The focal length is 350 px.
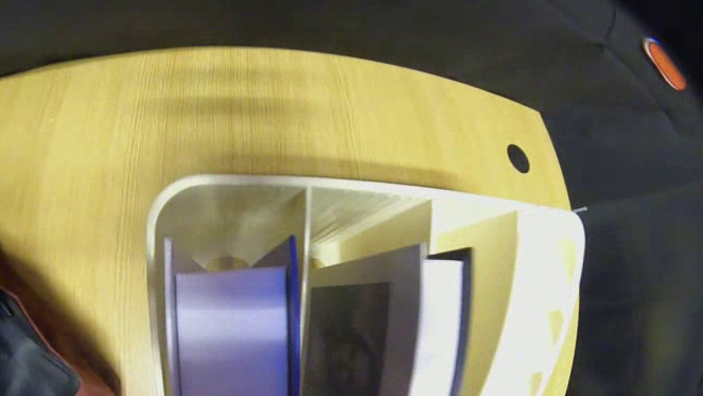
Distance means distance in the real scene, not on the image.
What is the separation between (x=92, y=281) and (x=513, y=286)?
1.322ft

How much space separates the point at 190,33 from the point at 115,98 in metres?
0.13

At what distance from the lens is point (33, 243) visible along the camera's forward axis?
0.26 metres

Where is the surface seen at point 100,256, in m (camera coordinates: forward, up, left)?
(0.286, -0.061, 0.260)

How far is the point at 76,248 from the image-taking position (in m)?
0.28

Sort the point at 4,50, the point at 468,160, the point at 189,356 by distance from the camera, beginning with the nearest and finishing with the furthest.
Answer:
the point at 189,356
the point at 4,50
the point at 468,160

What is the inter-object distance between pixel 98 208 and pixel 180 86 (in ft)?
0.66

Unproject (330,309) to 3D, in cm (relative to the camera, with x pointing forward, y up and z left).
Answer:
(25.1, -9.5, 1.3)

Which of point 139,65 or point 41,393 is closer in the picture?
point 41,393

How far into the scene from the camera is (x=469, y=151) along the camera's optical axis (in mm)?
502

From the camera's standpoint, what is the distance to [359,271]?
0.697 ft

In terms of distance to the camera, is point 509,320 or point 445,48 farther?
point 445,48

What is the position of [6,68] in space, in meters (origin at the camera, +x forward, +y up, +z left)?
(0.276, 0.263, 0.440)

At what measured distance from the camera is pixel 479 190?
48.7 cm

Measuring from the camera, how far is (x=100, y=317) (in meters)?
0.27

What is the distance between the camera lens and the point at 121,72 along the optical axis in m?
0.36

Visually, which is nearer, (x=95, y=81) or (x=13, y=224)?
(x=13, y=224)

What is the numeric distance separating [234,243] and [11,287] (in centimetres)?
24.3

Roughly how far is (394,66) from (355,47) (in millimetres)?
95

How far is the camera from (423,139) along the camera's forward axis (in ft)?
1.56

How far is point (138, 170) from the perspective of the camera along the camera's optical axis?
327mm

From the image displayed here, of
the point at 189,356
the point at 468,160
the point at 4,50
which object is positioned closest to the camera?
the point at 189,356

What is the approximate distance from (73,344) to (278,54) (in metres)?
0.47
